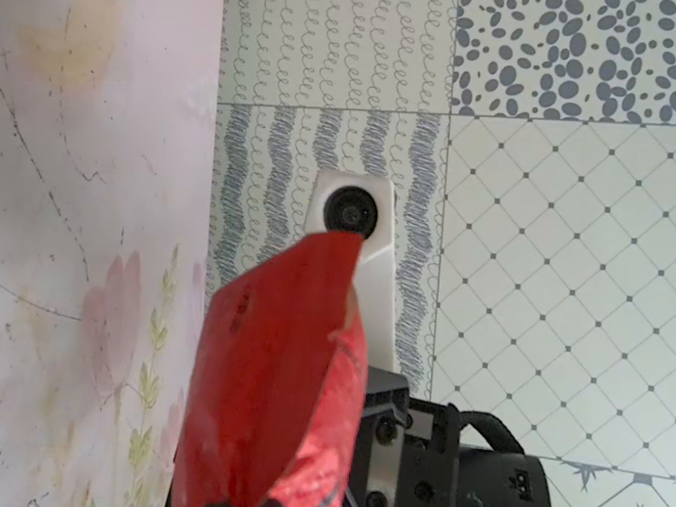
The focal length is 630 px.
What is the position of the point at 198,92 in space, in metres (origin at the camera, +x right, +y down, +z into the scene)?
(-0.142, -0.151, 0.602)

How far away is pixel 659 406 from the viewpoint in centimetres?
76.2

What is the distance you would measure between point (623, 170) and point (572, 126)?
0.221 feet

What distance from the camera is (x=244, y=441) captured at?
9.5cm

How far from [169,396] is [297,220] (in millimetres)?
260

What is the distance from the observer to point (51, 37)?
32.1 cm

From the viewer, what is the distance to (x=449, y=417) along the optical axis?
0.256 meters

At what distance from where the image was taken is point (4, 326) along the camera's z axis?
12.10 inches

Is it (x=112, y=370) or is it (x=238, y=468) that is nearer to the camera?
(x=238, y=468)

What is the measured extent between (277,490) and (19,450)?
308 millimetres

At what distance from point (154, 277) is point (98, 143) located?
16.3cm

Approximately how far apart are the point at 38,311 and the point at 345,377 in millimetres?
295

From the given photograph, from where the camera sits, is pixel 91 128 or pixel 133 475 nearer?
pixel 91 128

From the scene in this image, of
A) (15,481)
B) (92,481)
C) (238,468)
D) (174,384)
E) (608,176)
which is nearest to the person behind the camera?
(238,468)

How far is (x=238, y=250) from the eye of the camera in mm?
783

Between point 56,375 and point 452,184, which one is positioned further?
point 452,184

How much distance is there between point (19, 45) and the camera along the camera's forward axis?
0.291 m

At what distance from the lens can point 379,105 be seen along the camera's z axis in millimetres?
747

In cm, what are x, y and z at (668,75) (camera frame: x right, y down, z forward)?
(34.2, -18.2, 71.8)

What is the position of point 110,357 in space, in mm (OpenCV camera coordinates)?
(-171, 71, 454)

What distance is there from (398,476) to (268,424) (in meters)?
0.143

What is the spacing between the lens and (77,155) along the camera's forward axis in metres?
0.368

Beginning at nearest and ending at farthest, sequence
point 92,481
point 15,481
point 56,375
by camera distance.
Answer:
point 15,481 → point 56,375 → point 92,481
